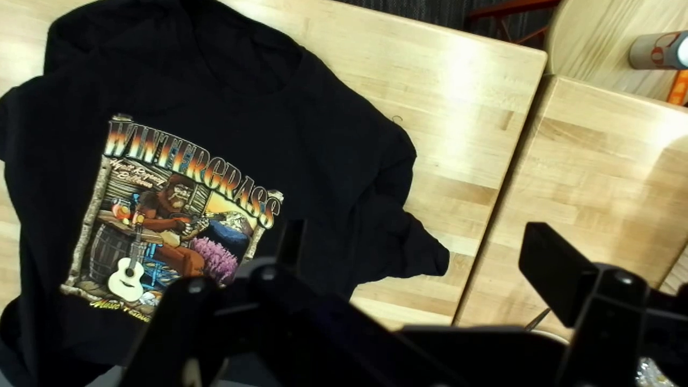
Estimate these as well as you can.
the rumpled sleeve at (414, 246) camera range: 522 mm
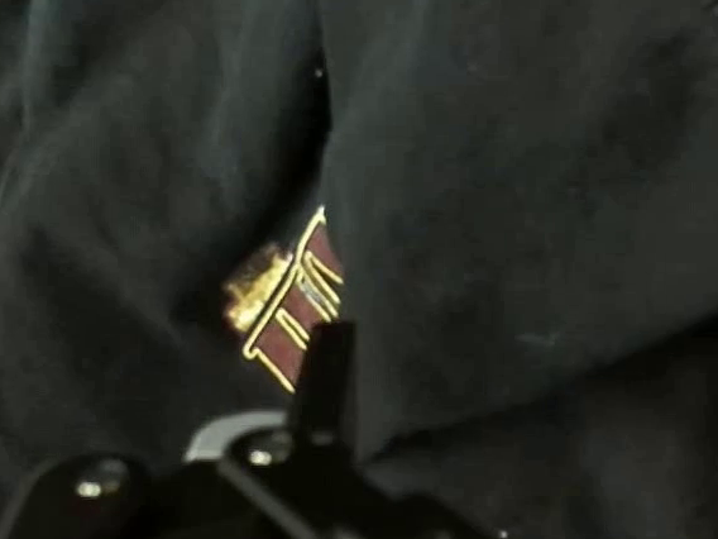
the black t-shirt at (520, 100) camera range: 158 mm
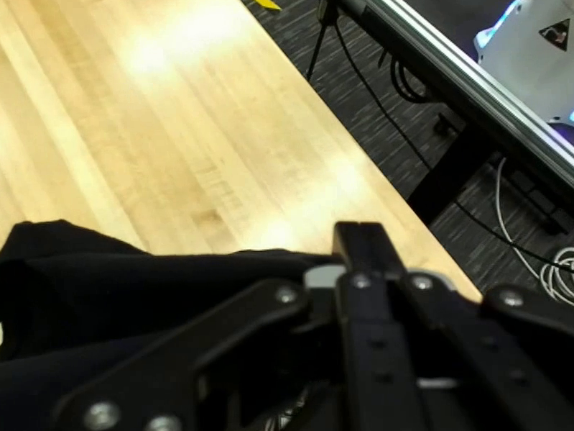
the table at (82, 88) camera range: 575 mm
